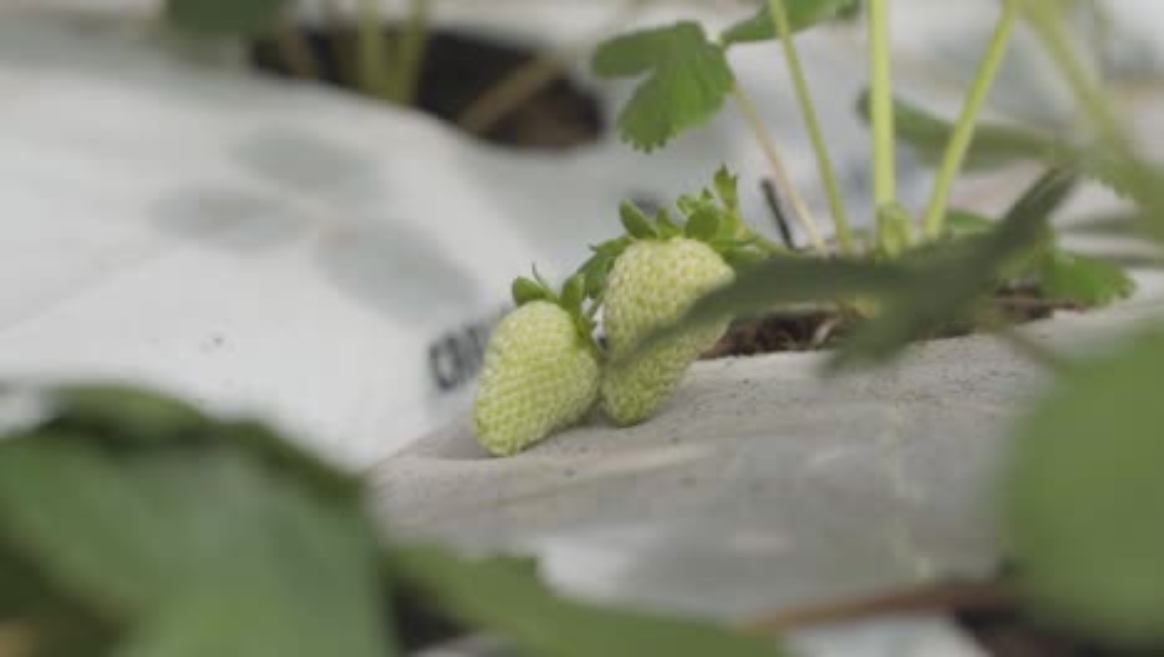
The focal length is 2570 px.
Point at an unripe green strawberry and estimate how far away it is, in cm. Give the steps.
Pixel: (650, 309)
Edge pixels: (623, 424), (682, 237)
Size in the image = √((682 − 623)² + (424 − 237)²) = 196 px
Real size ≈ 3.3 cm
Depth = focal length × real size / size in the image = 2570 × 3.3 / 196 = 43.3 cm
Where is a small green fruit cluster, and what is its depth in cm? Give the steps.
Pixel: (632, 312)
Edge pixels: (478, 439), (739, 217)
Size in the image = √((739 − 478)² + (439 − 217)²) = 343 px
Real size ≈ 5.9 cm
Depth = focal length × real size / size in the image = 2570 × 5.9 / 343 = 44.2 cm
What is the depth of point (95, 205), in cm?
61.3
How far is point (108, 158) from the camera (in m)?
0.636
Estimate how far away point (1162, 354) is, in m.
0.288
